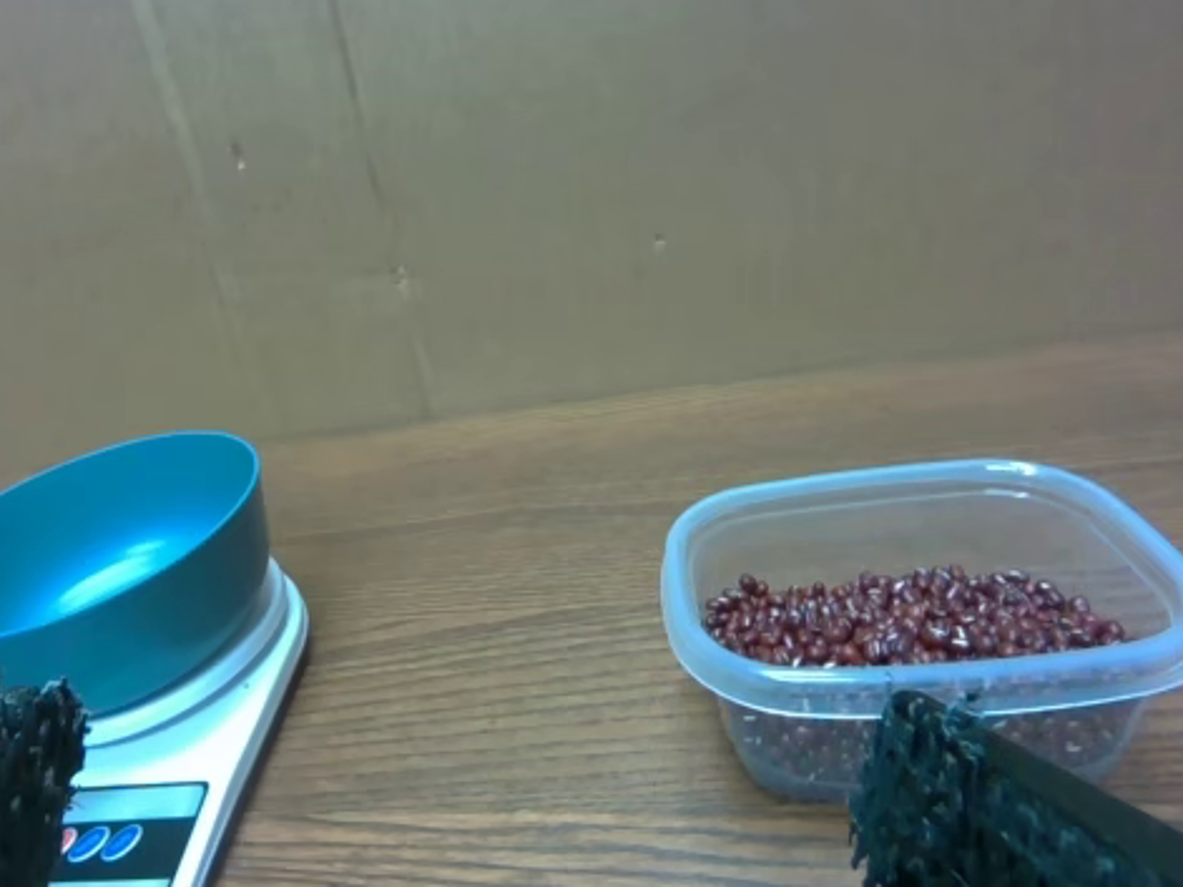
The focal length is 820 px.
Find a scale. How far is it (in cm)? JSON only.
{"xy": [177, 747], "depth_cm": 34.1}
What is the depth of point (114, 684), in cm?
32.9
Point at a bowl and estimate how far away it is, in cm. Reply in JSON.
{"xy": [76, 614], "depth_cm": 30.3}
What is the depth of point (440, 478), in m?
0.562
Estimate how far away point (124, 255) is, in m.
0.636
